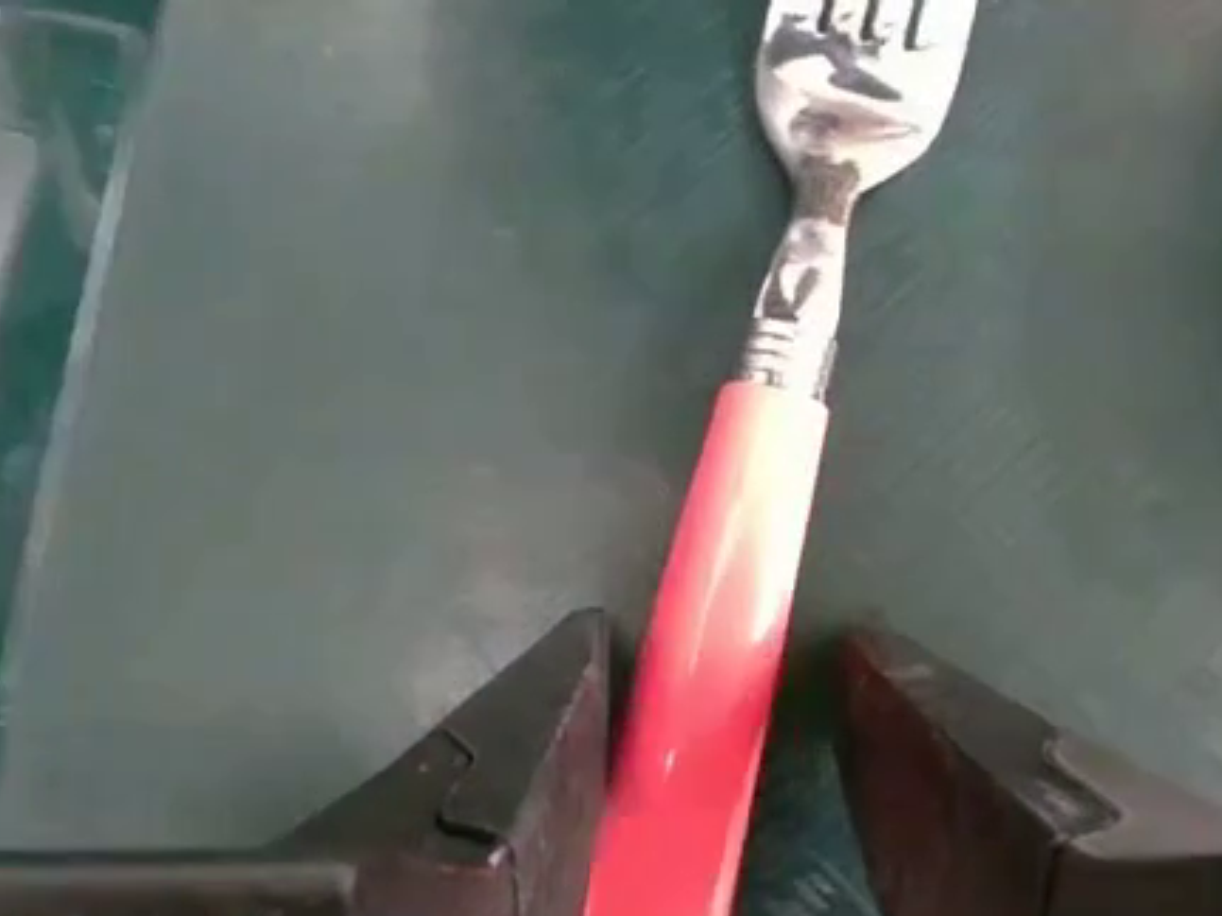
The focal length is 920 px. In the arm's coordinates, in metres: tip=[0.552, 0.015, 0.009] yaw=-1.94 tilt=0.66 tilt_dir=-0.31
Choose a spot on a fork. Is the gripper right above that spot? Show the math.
Fork: pixel (749, 540)
Going straight down, the gripper lands at: (742, 664)
Offset right in the picture ≈ 0.000 m
Offset up in the picture ≈ 0.012 m
Picture right, in the arm's axes = (cos(yaw), sin(yaw)) = (cos(-1.94), sin(-1.94)) = (-0.361, -0.933)
Picture up, in the arm's axes = (-sin(yaw), cos(yaw)) = (0.933, -0.361)
Move = offset right × picture right + offset up × picture up = 0.000 × (-0.361, -0.933) + 0.012 × (0.933, -0.361) = (0.011, -0.004) m
Goal = tip + move = (0.552, 0.015) + (0.011, -0.004) = (0.563, 0.011) m
Length of the move = √(0.011² + (-0.004)²) = 0.012 m
Lined up (within 0.02 m)? 0.012 < 0.02, so yes
